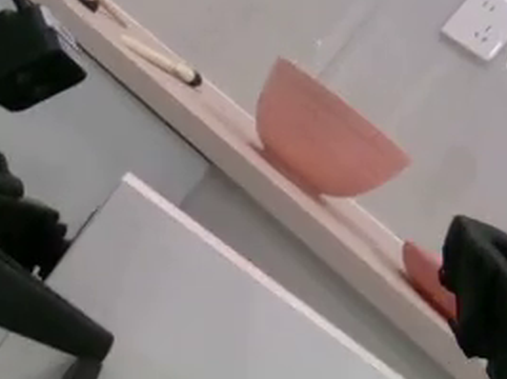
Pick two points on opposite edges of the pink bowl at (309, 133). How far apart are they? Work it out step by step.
Actual span ≈ 12.3 cm
Edges: (261, 94), (375, 187)
Apparent span = √((375 − 261)² + (187 − 94)²) = 147 px
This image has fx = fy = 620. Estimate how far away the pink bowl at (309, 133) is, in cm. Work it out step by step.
Distance = focal length × actual span / apparent span = 620 × 12.3 / 147 = 51.9 cm
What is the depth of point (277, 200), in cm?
41.2
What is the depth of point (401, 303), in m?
0.37
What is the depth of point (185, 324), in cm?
23.7
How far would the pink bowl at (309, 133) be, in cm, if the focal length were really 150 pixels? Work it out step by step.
Distance = focal length × actual span / apparent span = 150 × 12.3 / 147 = 12.6 cm
